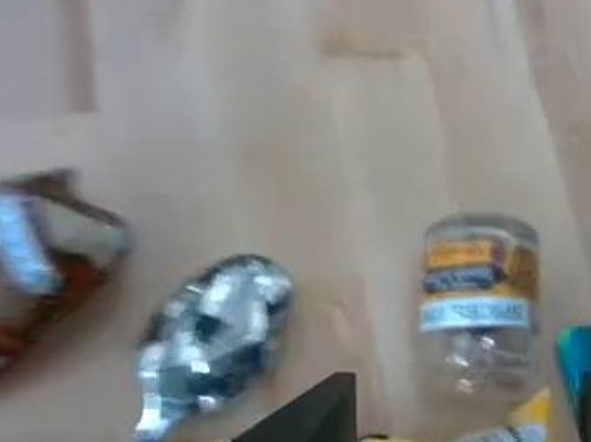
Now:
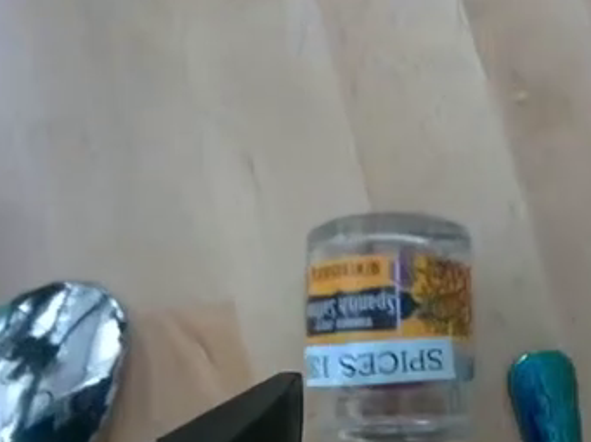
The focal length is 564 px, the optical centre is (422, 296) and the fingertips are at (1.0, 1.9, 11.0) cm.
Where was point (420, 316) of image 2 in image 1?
[508, 283]
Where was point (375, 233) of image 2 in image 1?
[475, 226]
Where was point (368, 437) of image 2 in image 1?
[466, 362]
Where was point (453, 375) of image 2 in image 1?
[527, 325]
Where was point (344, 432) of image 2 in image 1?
[449, 358]
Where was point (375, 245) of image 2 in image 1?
[475, 235]
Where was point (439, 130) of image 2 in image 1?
[512, 163]
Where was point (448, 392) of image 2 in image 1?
[523, 338]
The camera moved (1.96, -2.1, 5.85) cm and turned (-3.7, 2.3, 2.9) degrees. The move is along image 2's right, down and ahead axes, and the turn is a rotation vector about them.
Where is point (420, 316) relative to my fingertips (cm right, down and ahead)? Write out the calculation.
Same point in image 1: (508, 283)
Lens distortion: small
With the camera's turn undone = (508, 283) rotated by (3.7, -2.3, -2.9) degrees = (484, 243)
Parallax in y = 243 - 316 = -73 px
Pixels from centre = 243 - 296 = -53 px
Depth = (focal length * move down - pixels from centre * move ahead) / parallax = (564 * (-2.1) - (-53) * 5.85) / (-73) = (-1184.4 - (-310.05)) / (-73) = -874.35 / (-73) = 12.0 cm
Right of the camera = (x - centre x) * depth / focal length = (420 - 422) * 12.0 / 564 = 0.0 cm
Down from the camera = (y - centre y) * depth / focal length = (316 - 296) * 12.0 / 564 = 0.4 cm
From the fingertips = (right, down, depth) - fingertips = (0.0, 0.4, 12.0) - (1.0, 1.9, 11.0) = (-1.0, -1.5, 1.0) cm
Between the fingers? maybe
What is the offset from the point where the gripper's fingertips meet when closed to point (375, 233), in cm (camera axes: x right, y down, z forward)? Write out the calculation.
Same point in image 1: (475, 226)
Lens distortion: small
With the camera's turn undone = (475, 226) rotated by (3.7, -2.3, -2.9) degrees = (448, 187)
Parallax in x = 448 - 375 = 73 px
Pixels from centre = 448 - 422 = 26 px
Depth = (focal length * move right - pixels from centre * move ahead) / parallax = (564 * 1.96 - 26 * 5.85) / 73 = (1105.44 - 152.1) / 73 = 953.34 / 73 = 13.1 cm
Right of the camera = (x - centre x) * depth / focal length = (375 - 422) * 13.1 / 564 = -1.1 cm
Down from the camera = (y - centre y) * depth / focal length = (233 - 296) * 13.1 / 564 = -1.5 cm
From the fingertips = (right, down, depth) - fingertips = (-1.1, -1.5, 13.1) - (1.0, 1.9, 11.0) = (-2.1, -3.4, 2.1) cm
Between the fingers? no
